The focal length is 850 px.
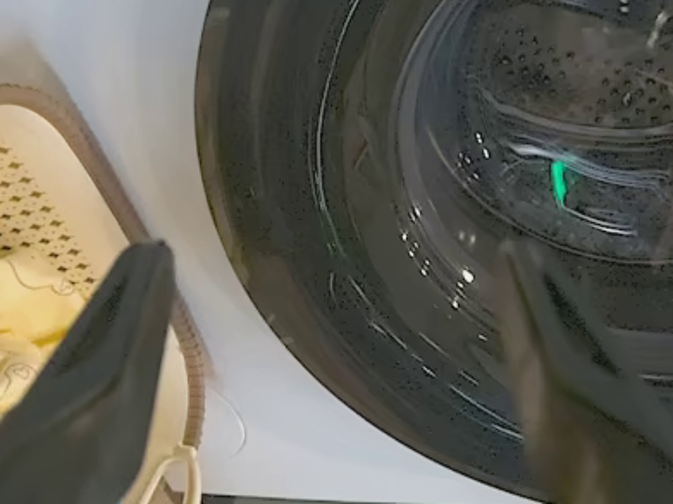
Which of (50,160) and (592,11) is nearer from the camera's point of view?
(592,11)

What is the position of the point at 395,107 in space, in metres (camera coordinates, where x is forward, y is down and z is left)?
(0.442, -0.075, -0.031)

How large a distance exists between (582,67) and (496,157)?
72mm

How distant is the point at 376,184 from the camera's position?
0.465m

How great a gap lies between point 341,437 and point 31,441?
588 mm

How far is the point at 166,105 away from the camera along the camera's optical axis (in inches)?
19.21

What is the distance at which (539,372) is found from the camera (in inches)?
3.46

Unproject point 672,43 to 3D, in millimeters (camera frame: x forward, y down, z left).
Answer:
(409, -102, -166)

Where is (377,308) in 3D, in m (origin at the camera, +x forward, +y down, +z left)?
(0.507, 0.033, -0.024)

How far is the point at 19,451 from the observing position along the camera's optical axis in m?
0.078

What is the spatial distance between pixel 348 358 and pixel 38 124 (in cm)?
23.2

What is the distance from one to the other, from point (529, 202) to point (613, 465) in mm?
429

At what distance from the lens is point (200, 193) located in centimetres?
52.5

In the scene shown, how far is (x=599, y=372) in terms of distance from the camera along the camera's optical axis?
83mm

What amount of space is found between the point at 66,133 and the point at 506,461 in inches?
13.14

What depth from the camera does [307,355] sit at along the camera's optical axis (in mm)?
530

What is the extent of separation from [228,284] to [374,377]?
118 millimetres

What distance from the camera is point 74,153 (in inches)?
20.24

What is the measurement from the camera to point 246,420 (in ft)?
2.208

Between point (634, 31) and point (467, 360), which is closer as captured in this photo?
point (634, 31)
